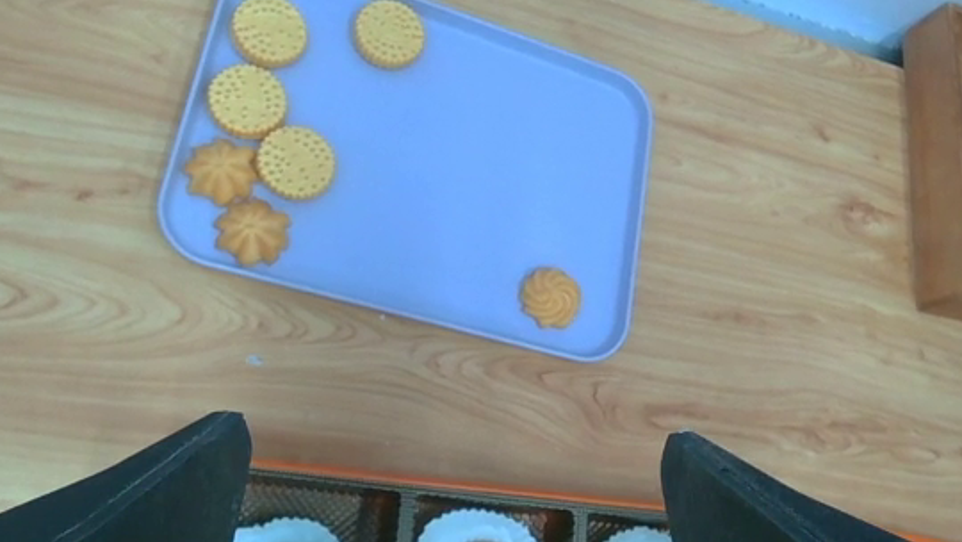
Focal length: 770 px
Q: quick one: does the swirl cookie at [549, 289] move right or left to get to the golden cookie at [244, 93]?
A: left
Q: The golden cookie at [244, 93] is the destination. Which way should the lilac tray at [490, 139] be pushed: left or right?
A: left
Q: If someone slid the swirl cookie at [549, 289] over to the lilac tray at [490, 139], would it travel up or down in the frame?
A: up
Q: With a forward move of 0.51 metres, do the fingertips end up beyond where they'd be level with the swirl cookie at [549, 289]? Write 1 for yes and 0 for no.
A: 1
